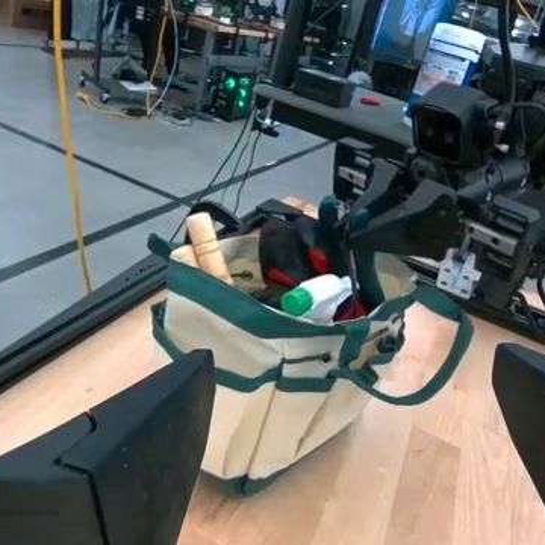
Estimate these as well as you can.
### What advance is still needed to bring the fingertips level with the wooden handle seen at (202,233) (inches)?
Approximately 8.5 inches.

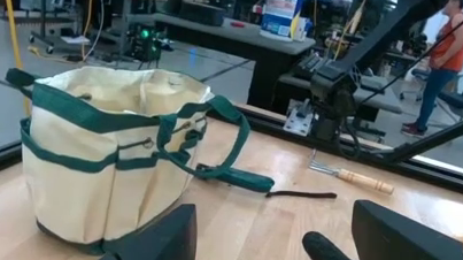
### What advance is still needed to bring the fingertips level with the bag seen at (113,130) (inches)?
Approximately 7.5 inches.

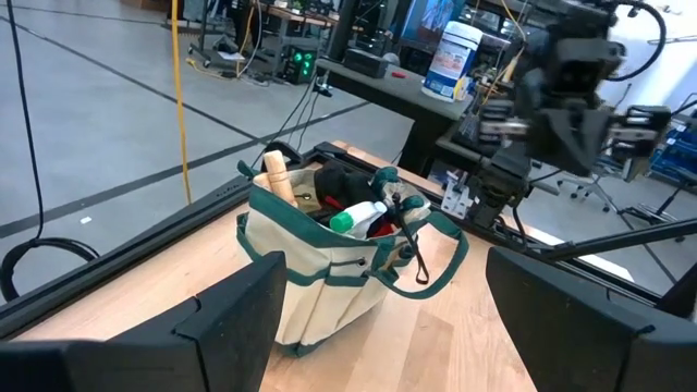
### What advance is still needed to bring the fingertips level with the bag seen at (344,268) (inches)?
Approximately 6.4 inches.

